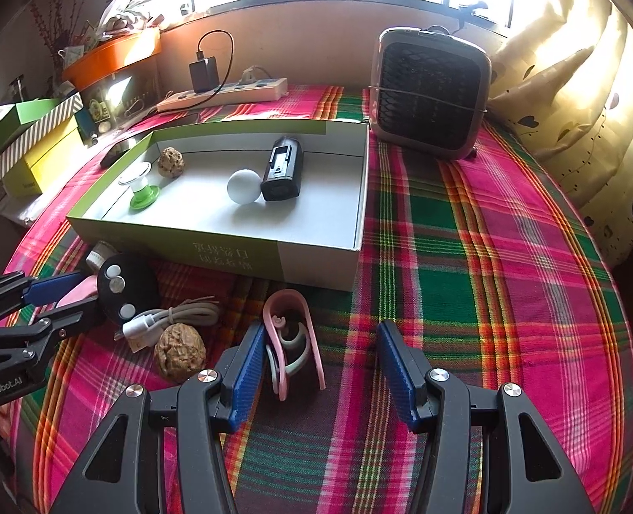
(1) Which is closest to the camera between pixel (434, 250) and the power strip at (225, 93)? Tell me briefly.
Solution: Should be pixel (434, 250).
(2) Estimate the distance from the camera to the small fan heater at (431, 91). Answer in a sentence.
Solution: I'd estimate 18.5 cm.
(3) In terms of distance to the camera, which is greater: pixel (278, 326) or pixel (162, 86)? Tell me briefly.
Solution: Pixel (162, 86), I'd say.
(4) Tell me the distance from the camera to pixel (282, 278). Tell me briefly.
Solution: Depth: 13.8 cm.
